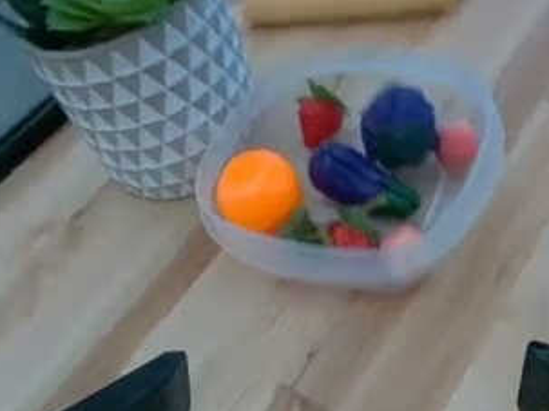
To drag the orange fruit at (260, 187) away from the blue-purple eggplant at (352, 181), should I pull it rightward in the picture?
no
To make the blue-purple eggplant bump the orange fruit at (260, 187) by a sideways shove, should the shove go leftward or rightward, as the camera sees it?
leftward
